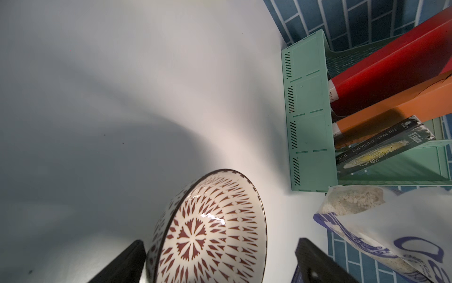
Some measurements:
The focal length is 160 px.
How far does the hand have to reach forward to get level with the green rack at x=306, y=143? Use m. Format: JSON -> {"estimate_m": 0.254}
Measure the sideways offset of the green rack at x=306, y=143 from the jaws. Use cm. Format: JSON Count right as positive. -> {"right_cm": 18.8}
